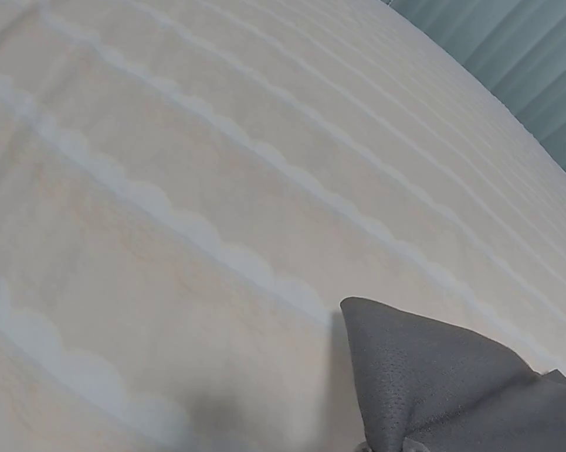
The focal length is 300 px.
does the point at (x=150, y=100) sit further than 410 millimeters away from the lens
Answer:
nope
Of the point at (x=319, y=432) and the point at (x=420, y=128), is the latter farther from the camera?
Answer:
yep
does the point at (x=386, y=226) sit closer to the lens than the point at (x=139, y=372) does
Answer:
nope
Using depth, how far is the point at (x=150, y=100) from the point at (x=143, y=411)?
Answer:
174 millimeters
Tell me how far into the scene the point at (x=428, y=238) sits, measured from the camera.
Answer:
214 millimeters
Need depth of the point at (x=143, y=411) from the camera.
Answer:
96 millimeters
